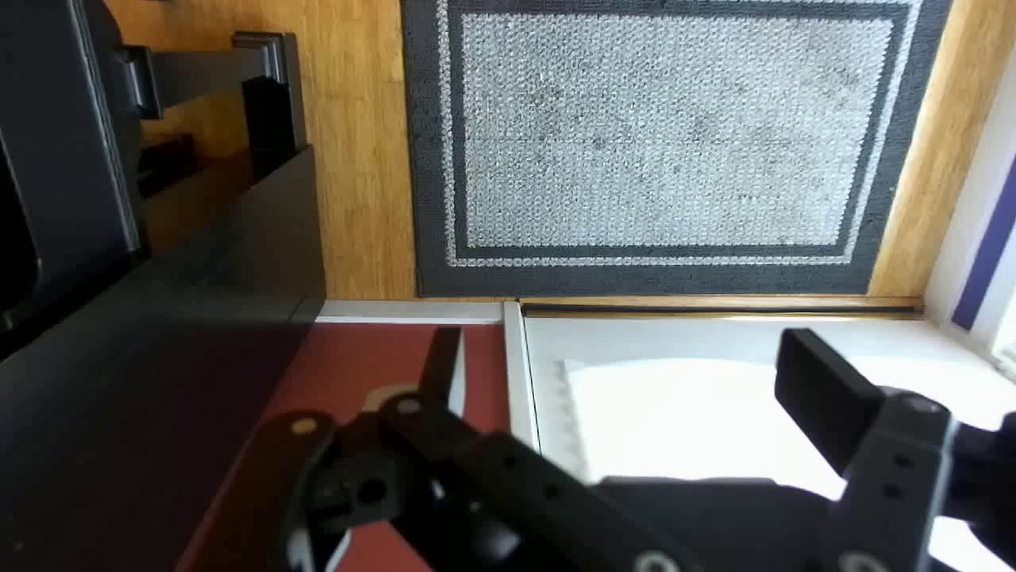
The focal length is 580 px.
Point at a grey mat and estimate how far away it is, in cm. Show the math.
Position in the image: (658, 135)
Edges: (410, 148), (908, 148)
Size in the image = 908 − 410 = 498 px
Real size ≈ 107.6 cm
Distance from the camera = focal length × real size ÷ size in the image = 580 × 107.6 ÷ 498 = 125.3 cm
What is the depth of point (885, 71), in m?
1.19
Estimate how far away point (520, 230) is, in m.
1.34
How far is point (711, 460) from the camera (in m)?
0.96
